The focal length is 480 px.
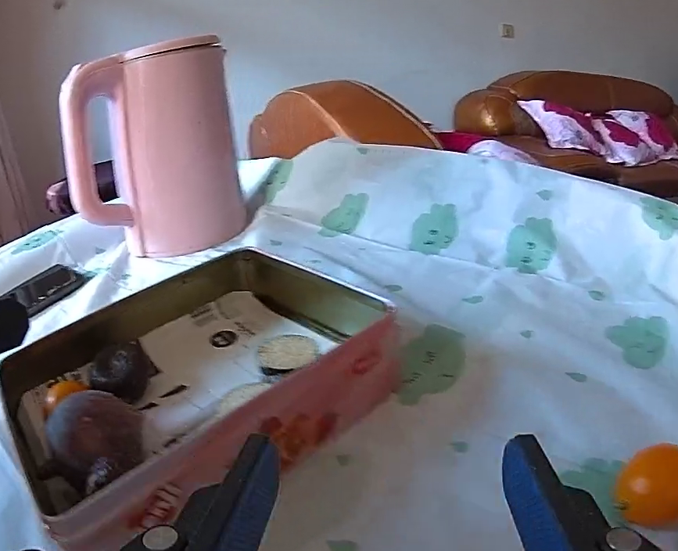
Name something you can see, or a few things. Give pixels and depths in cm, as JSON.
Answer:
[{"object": "orange fruit", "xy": [656, 482], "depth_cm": 15.0}, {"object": "tin", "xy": [256, 415], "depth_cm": 19.3}]

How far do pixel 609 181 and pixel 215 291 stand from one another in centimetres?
228.8

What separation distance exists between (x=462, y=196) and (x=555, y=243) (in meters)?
0.106

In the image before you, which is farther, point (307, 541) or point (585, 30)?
point (585, 30)

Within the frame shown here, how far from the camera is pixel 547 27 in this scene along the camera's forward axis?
8.792 ft

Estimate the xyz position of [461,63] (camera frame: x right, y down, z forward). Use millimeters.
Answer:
(704, -1287, 2627)

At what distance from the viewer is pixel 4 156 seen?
66.82 inches

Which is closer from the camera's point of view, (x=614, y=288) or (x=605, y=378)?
(x=605, y=378)

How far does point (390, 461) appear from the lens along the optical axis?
21.4 cm

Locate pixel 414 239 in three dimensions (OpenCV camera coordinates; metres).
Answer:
(0.070, -0.034, 0.443)

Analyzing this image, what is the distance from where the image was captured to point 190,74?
0.420 m

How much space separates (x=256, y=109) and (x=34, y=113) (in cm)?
117.6

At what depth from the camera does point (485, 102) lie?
8.224 feet

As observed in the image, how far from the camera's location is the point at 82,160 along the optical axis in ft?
1.313

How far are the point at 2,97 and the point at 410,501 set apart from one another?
101.57 inches

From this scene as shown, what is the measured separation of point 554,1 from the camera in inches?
102.76

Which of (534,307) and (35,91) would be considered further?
(35,91)

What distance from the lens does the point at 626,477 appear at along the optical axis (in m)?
0.161
